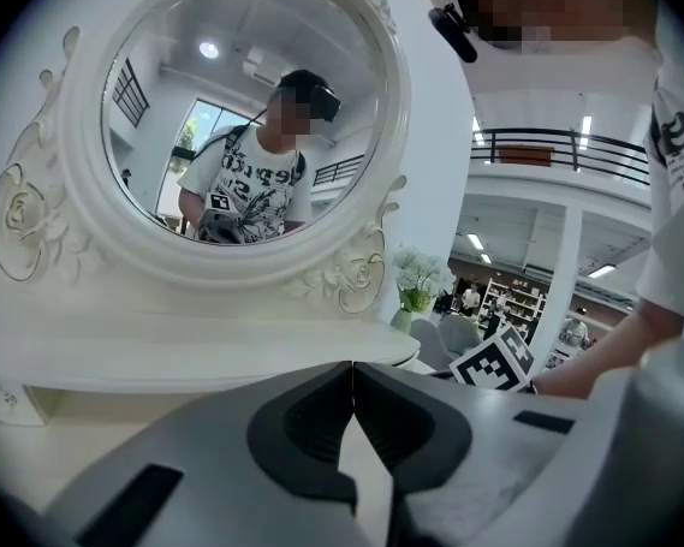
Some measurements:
Distance of the point at (433, 183) from the lens (centimeters)? Leave out the unit.
Answer: 50.0
please estimate depth for the point at (445, 385)
Measure in centimeters. Leave out the unit.
Answer: 6.8
Is the point at (424, 203) set back farther from the camera than the point at (456, 179)? (yes/no)
Answer: No.
Find the difference in distance from the camera, the point at (426, 135) versus the point at (325, 302). Measure in centimeters. Leave out the unit.
Answer: 9.5
Depth to the point at (339, 198), please. Measure in centimeters. Leave out the unit.
Answer: 28.8
The point at (456, 179) to the point at (325, 302), how far (centimeters)? Leave out the unit.
Answer: 75.7
Compute the norm of the vector from the point at (424, 203) to the point at (339, 198). Measure in centimeters. Leave out the unit.
Answer: 33.3
